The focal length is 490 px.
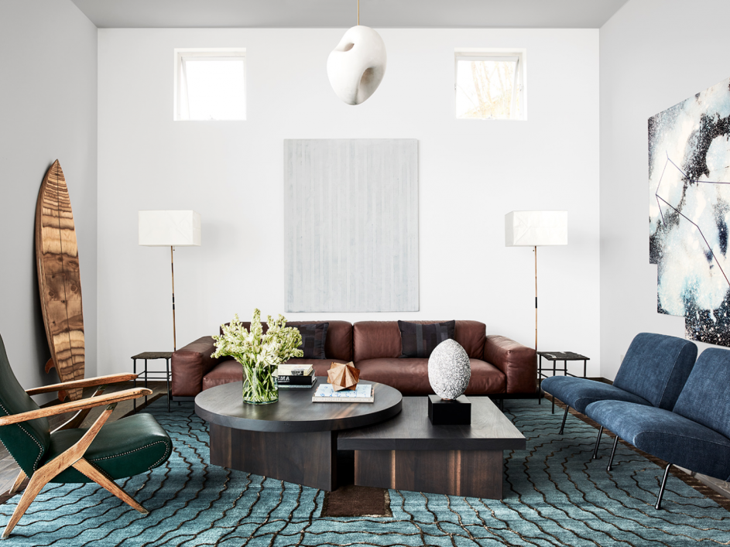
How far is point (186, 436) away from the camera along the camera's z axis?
11.8 feet

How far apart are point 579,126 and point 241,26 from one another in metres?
3.84

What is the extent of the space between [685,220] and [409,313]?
2.65 meters

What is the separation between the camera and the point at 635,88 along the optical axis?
4646mm

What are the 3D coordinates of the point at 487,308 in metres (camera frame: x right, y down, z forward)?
(1.33, 0.38, 5.33)

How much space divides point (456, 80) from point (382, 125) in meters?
1.01

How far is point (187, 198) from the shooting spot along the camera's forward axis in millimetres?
5334

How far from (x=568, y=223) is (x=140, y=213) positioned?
14.4ft

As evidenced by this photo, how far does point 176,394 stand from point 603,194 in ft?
15.4

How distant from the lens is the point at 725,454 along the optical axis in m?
2.30

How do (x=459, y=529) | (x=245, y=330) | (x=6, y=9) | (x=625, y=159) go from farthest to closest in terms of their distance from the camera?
(x=625, y=159) > (x=6, y=9) > (x=245, y=330) > (x=459, y=529)

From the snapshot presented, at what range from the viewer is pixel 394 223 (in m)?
5.28

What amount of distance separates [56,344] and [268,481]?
275 cm

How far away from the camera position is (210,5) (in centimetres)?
486

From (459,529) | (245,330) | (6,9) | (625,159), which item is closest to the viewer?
(459,529)

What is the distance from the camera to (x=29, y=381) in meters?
4.18

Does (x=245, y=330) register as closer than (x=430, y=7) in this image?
Yes

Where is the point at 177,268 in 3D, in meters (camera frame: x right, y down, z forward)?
(-2.02, -0.06, 5.30)

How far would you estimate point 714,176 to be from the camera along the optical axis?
3.53m

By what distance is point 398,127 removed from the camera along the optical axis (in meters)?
5.31

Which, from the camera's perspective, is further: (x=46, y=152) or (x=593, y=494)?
(x=46, y=152)

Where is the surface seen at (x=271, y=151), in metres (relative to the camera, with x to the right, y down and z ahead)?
(-1.02, -1.33, 5.32)

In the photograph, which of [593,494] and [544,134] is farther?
[544,134]
